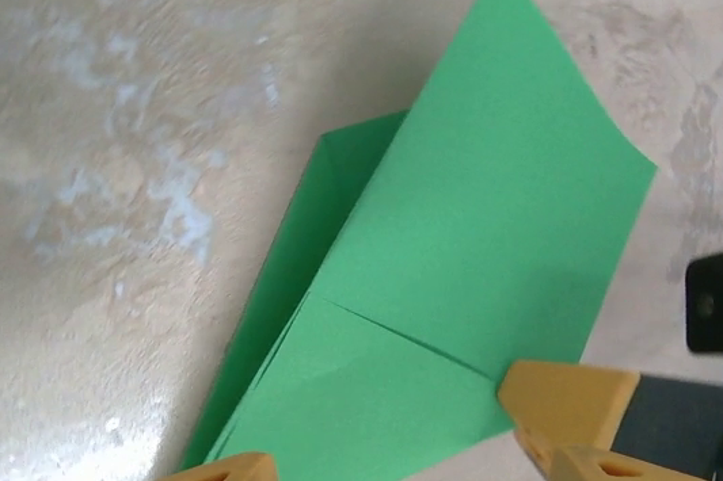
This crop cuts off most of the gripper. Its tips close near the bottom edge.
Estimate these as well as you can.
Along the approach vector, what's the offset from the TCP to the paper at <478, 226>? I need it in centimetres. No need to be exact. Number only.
8

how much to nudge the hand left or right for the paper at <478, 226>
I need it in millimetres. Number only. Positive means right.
21

